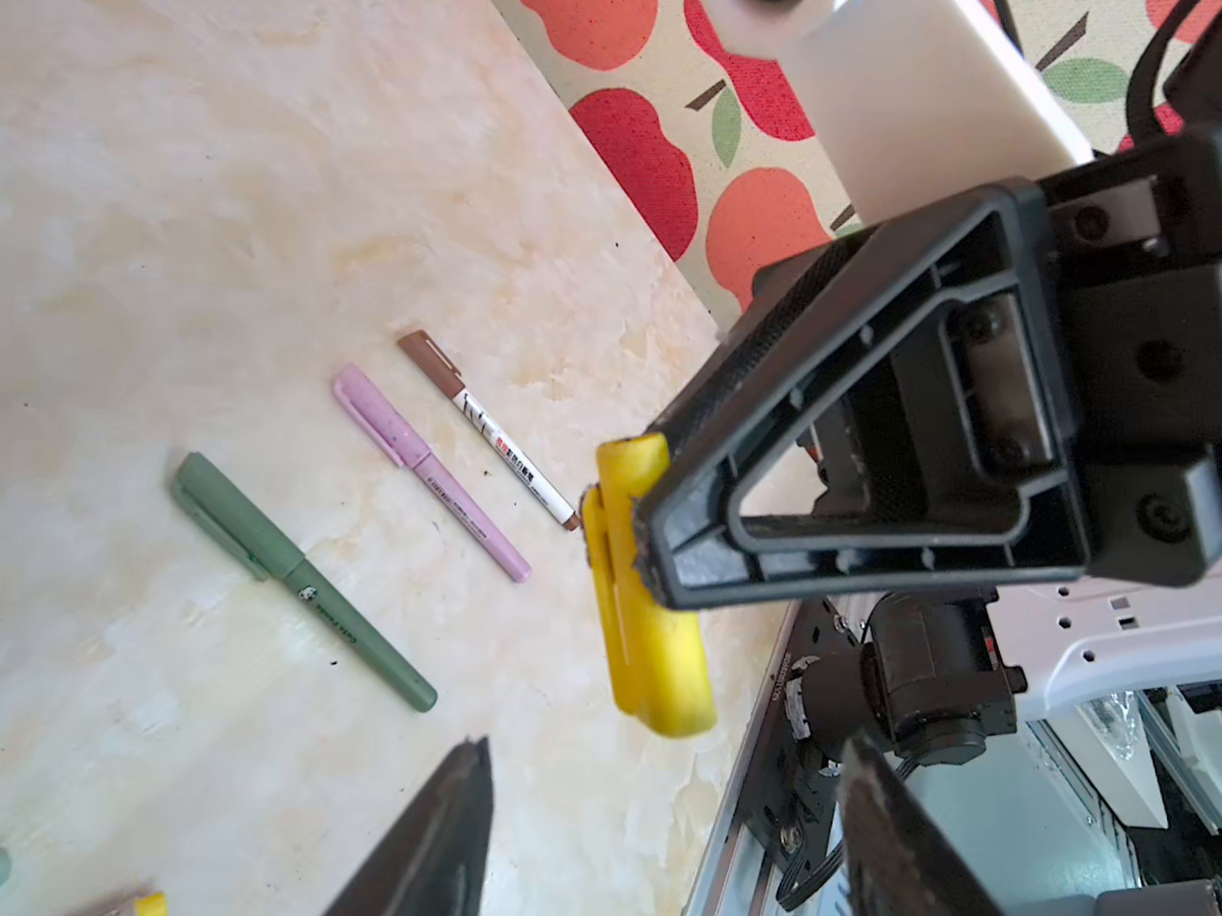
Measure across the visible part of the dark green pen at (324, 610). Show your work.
Actual size ≈ 13.4 cm
Edge pixels: (179, 468), (425, 710)
Size in pixels = √((425 - 179)² + (710 - 468)²) = 345 px
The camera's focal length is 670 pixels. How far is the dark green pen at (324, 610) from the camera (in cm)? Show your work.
Distance = focal length · actual size / size in pixels = 670 · 13.4 / 345 = 26.0 cm
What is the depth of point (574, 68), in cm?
69.6
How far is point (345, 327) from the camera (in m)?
0.354
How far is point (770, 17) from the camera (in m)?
0.131
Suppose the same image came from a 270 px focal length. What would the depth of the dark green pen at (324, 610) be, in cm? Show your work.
Distance = focal length · actual size / size in pixels = 270 · 13.4 / 345 = 10.5 cm
